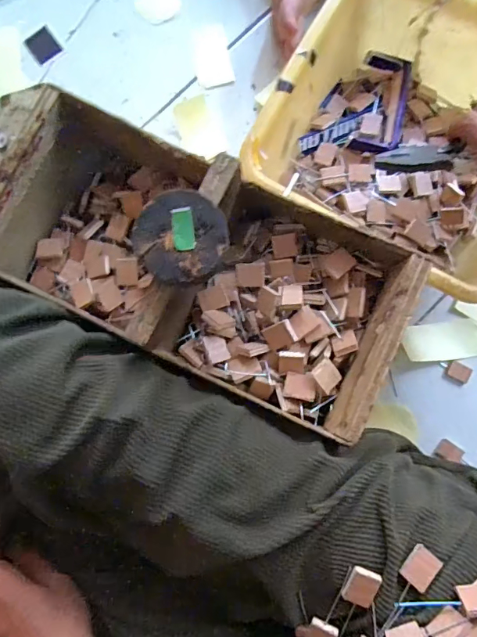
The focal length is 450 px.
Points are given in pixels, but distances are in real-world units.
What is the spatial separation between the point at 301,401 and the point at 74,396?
0.175 m

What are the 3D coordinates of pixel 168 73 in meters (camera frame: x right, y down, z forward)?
(-0.087, -0.302, 0.554)

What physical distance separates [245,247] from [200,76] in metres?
0.284

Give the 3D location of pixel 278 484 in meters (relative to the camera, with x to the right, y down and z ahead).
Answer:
(0.028, 0.114, 0.308)

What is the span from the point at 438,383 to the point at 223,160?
1.127 ft

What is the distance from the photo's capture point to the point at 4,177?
36.1cm

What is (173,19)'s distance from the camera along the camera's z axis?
1.836 ft

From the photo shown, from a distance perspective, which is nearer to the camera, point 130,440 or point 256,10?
point 130,440

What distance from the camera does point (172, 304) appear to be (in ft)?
1.282

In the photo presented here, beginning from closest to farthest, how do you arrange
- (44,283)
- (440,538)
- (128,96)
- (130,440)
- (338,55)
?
1. (130,440)
2. (440,538)
3. (44,283)
4. (338,55)
5. (128,96)

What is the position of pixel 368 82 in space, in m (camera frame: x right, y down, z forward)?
(0.146, -0.264, 0.501)

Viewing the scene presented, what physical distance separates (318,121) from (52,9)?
36.9 cm

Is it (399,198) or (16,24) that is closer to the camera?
(399,198)

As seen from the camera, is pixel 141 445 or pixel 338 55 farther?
pixel 338 55

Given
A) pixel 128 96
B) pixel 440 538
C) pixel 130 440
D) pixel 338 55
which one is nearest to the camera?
pixel 130 440

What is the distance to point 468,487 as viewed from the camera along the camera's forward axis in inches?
14.74

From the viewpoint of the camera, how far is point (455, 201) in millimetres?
475

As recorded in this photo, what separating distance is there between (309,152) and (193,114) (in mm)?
151

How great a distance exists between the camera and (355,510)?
0.309 m

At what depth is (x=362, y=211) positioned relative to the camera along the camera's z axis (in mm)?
478

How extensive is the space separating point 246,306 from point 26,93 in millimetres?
252

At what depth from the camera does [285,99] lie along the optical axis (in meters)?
0.423

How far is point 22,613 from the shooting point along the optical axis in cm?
33.0
